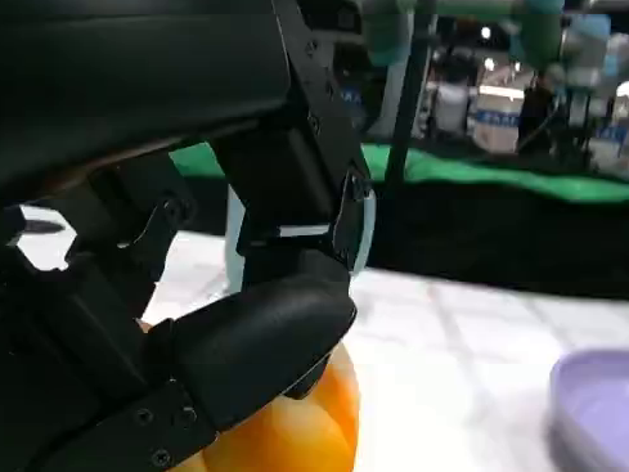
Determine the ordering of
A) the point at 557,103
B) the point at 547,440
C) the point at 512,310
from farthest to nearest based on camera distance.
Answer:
the point at 557,103, the point at 512,310, the point at 547,440

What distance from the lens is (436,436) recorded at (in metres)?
0.225

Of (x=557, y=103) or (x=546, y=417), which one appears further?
(x=557, y=103)

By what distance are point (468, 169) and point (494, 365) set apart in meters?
0.469

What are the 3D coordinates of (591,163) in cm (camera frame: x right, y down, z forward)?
(65.6, -17.2, 121.8)

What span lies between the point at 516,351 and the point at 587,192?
47.6 centimetres

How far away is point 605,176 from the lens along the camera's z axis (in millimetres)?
1060

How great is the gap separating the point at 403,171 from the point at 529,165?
38.8cm

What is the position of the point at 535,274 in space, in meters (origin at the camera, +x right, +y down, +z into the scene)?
(0.319, 0.056, 0.738)

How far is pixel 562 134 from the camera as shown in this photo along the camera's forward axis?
1.150 metres

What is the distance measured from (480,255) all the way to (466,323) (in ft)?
1.240

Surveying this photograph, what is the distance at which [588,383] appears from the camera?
0.267 meters

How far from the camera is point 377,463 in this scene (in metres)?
0.199

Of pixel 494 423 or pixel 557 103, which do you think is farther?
pixel 557 103

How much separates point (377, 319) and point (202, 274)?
0.152 metres

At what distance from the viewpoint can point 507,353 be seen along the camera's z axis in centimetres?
34.0

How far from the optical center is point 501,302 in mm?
459

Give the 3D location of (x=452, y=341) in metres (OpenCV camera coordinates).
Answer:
(0.093, 0.072, 0.347)

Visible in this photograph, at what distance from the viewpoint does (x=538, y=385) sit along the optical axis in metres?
0.295

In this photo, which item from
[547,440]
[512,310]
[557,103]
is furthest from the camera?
[557,103]

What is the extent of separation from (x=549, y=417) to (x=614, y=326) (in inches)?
9.13

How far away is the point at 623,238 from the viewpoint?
2.332 feet
